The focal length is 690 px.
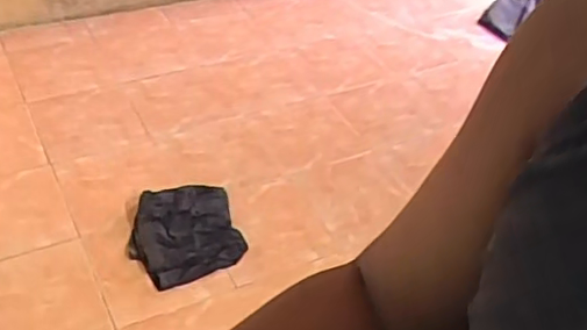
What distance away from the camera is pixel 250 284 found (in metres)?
1.662

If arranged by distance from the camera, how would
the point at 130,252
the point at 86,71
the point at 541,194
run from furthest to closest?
1. the point at 86,71
2. the point at 130,252
3. the point at 541,194

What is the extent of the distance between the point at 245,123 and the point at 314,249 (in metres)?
0.535

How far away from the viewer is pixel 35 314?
60.28 inches

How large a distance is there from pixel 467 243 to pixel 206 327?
4.275 ft

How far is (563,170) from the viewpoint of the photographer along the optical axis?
0.760 feet

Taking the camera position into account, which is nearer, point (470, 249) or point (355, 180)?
point (470, 249)

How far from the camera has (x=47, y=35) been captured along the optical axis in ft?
8.122

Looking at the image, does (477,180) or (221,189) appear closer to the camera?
(477,180)

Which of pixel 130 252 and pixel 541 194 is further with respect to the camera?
pixel 130 252

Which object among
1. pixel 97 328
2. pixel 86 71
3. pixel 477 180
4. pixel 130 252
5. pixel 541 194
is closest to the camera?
pixel 541 194

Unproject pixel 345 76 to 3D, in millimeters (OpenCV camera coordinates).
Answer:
(174, -297, 2307)

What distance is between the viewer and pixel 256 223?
180.4cm

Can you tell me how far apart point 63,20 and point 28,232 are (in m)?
1.080

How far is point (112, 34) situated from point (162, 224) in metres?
1.024

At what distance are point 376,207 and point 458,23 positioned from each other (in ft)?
3.487

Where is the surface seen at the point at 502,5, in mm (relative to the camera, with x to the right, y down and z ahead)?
(797, -610, 2655)

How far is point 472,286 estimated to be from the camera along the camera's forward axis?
367 millimetres

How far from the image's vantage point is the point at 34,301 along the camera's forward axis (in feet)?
5.096

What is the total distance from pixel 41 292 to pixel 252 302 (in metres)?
0.493

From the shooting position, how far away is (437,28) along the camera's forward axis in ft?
8.388

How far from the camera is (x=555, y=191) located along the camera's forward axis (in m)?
0.234

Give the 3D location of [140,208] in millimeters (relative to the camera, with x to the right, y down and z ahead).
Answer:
(-394, 112, 1757)
